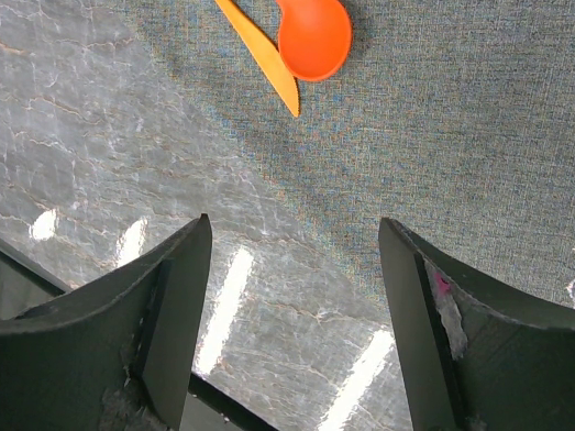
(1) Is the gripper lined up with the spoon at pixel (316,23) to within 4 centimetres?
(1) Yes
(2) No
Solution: (1)
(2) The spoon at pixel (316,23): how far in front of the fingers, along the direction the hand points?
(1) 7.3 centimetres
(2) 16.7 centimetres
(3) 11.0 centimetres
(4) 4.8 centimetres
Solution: (3)
